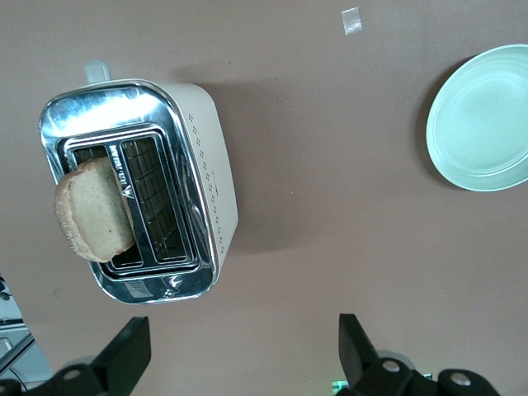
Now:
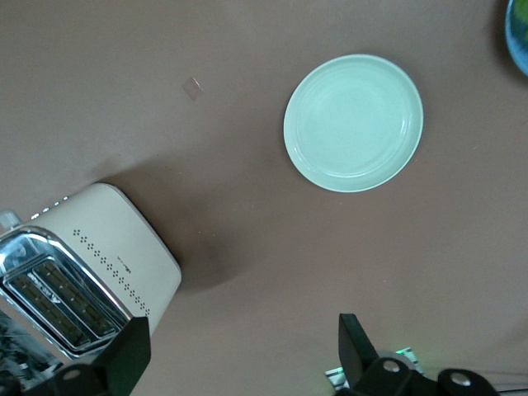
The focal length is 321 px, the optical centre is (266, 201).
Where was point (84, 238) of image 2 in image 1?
[195, 129]
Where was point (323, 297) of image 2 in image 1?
[374, 297]
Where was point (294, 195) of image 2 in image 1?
[400, 175]
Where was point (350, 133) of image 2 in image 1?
[487, 128]
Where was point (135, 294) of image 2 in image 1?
[218, 223]
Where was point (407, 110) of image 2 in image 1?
out of view
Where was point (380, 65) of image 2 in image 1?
out of view
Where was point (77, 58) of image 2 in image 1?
out of view
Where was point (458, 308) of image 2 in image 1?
[497, 344]
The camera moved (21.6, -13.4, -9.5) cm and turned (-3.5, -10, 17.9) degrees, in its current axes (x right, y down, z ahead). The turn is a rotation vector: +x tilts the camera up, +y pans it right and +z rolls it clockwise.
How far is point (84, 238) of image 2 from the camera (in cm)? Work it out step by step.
Same point in image 1: (195, 129)
Lens distortion: small
Corrected for the turn = (195, 129) rotated by (3.5, 10, -17.9) degrees = (229, 127)
Parallax in x = 229 - 84 = 145 px
Pixels from centre = 229 - 266 = -37 px
Depth = (focal length * move right - pixels from centre * move ahead) / parallax = (321 * 21.6 - (-37) * (-9.5)) / 145 = (6933.6 - 351.5) / 145 = 6582.1 / 145 = 45.4 cm
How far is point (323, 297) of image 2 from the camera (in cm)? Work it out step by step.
Same point in image 1: (374, 297)
Lens distortion: small
Corrected for the turn = (374, 297) rotated by (3.5, 10, -17.9) degrees = (462, 234)
Parallax in x = 462 - 323 = 139 px
Pixels from centre = 462 - 266 = 196 px
Depth = (focal length * move right - pixels from centre * move ahead) / parallax = (321 * 21.6 - 196 * (-9.5)) / 139 = (6933.6 - (-1862)) / 139 = 8795.6 / 139 = 63.3 cm
